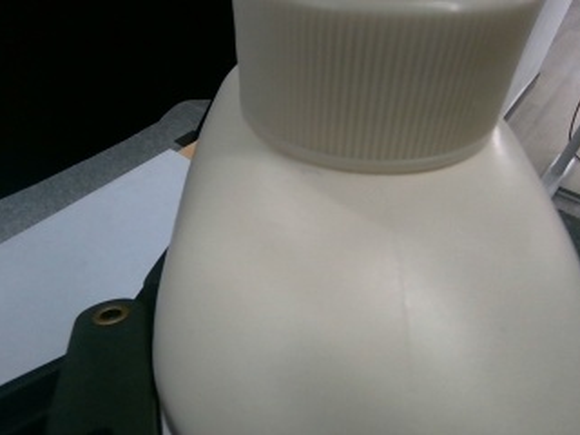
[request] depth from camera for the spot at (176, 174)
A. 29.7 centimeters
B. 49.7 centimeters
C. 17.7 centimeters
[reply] B.
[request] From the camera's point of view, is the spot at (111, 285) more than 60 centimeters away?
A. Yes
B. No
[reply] B.
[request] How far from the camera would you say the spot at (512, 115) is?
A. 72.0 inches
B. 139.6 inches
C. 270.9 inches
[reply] A.
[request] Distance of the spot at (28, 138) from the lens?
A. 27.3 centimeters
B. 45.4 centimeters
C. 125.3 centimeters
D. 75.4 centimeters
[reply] C.
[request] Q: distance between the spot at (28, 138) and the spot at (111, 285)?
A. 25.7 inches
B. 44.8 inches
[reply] B.
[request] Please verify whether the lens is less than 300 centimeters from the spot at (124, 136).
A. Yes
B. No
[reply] A.
